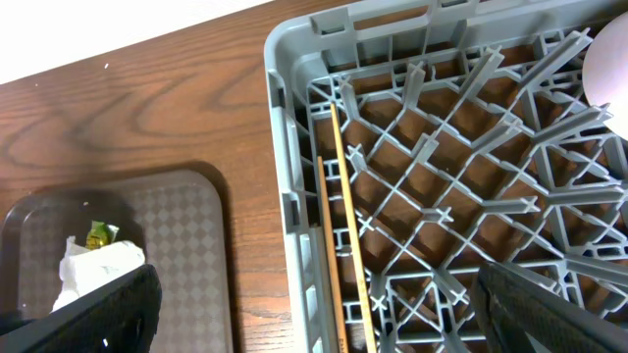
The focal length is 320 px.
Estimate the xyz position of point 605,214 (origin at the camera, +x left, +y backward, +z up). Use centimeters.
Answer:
(-24.3, -26.0, -3.2)

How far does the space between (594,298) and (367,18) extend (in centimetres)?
29.1

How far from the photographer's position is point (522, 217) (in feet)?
0.898

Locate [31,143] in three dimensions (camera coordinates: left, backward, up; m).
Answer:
(0.372, -0.420, 0.042)

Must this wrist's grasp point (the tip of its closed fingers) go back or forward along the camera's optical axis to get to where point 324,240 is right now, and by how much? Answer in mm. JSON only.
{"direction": "forward", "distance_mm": 202}

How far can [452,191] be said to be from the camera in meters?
0.295

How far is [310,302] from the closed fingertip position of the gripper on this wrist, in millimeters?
150

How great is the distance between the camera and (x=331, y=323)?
10.67 inches

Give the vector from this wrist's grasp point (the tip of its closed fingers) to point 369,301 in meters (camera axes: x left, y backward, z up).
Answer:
(-0.053, -0.191, -0.079)

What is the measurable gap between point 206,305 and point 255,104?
8.82 inches

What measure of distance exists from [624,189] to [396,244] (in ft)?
0.606

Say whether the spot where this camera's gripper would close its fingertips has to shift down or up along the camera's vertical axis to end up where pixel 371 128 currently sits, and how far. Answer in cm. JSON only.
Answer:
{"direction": "up", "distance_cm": 8.0}

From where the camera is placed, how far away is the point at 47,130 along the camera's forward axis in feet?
1.370

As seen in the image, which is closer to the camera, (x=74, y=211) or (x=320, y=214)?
(x=320, y=214)

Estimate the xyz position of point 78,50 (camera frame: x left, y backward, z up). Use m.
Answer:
(0.297, -0.403, 0.160)

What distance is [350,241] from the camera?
304 mm

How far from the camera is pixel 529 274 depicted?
0.260 meters

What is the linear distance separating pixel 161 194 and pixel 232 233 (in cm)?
9.8

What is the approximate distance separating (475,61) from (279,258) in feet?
0.881

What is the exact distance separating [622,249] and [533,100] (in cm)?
13.8

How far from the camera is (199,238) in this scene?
34.7cm

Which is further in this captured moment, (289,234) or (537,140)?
(537,140)

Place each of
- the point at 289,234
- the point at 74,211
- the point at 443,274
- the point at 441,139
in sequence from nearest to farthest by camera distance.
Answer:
the point at 289,234, the point at 443,274, the point at 441,139, the point at 74,211

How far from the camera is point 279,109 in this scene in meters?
0.242

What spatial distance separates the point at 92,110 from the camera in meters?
0.406

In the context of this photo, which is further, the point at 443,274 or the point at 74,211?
the point at 74,211

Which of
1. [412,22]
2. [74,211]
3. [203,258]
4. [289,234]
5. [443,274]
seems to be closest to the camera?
[289,234]
